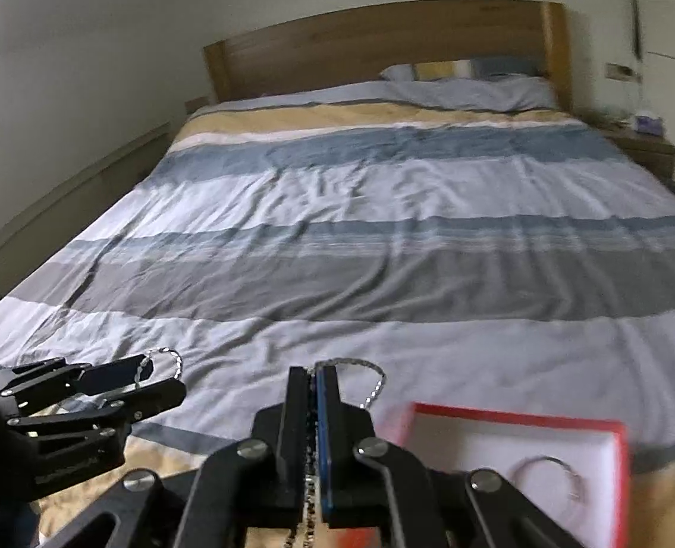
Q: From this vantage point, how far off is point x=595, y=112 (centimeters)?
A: 136.9 cm
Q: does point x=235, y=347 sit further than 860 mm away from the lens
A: nope
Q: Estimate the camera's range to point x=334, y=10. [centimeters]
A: 143.4 cm
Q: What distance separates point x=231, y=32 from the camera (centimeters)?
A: 158.2 cm
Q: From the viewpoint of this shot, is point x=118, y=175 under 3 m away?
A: yep
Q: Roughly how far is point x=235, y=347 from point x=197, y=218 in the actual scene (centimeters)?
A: 46.7 cm
